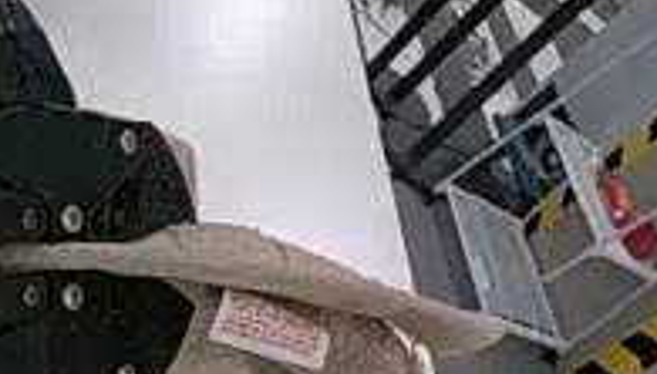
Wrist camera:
Checking: how far is the spot at <281, 75> from my camera right now?
66.3 centimeters from the camera.
Compute the depth difference, the spot at <382, 28> minus the spot at <507, 69>.
The spot at <382, 28> is 86.6 centimeters farther back.
What distance is there between the spot at <281, 75> and the spot at <315, 75>?
That's roughly 4.7 centimeters.
Compare the depth of the spot at <365, 244> and the spot at <470, 264>. Which is farther?
That's the spot at <470, 264>.
Identify whichever of the spot at <315, 75> and the spot at <207, 176> lies farther from the camera.
The spot at <315, 75>, by depth.
distance from the spot at <382, 28> to the spot at <207, 176>?
Best guess: 268.7 centimeters.
Kindly provide the distance between the spot at <507, 69> and the spot at <470, 264>.
Close to 61.6 centimeters.
